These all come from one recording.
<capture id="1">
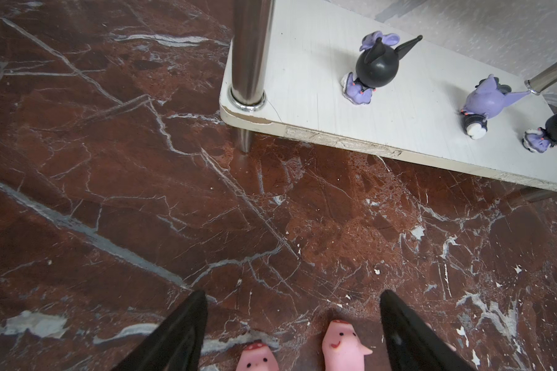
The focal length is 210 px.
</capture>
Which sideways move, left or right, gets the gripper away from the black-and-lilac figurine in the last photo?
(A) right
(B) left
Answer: B
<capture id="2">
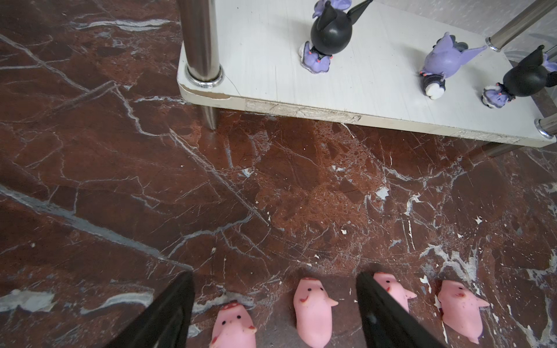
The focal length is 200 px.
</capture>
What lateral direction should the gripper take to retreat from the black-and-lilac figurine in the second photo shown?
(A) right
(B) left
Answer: B
